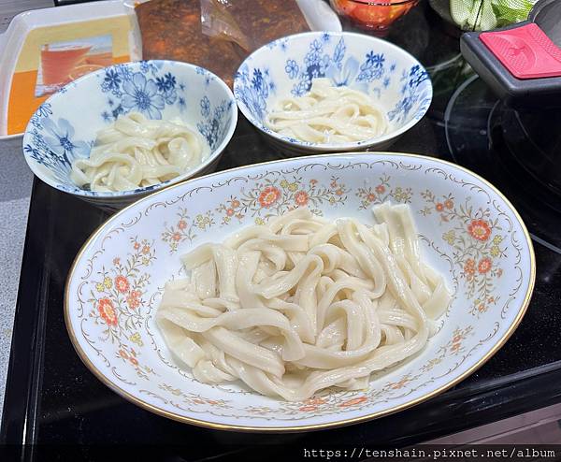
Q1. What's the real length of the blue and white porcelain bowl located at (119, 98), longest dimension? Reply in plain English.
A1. At full length, the blue and white porcelain bowl located at (119, 98) measures close to 14.9 cm.

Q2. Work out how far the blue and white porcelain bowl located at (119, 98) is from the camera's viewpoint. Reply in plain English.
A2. Relative to the camera, the blue and white porcelain bowl located at (119, 98) sits at a depth of 50.6 cm.

